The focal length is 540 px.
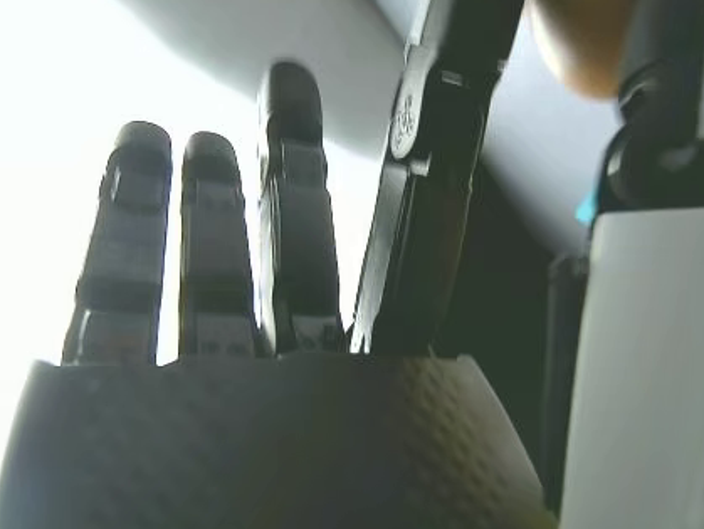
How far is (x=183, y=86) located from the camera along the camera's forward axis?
36.3cm

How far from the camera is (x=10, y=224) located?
350mm

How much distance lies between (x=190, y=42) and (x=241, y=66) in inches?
1.39

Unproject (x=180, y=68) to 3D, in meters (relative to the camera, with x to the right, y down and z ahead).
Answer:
(-0.106, -0.123, 0.355)

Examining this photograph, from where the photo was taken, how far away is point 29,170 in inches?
13.44

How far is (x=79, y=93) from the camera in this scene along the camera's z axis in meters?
0.335

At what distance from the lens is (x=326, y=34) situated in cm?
40.0

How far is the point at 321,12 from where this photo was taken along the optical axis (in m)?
0.389

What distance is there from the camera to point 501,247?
700mm

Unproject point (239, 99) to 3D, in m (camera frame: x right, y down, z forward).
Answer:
(-0.076, -0.112, 0.386)

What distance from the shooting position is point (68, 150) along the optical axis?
347mm

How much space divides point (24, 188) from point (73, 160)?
3.3 cm

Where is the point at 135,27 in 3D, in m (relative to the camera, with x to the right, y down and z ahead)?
(-0.125, -0.137, 0.331)

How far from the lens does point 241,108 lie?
390mm
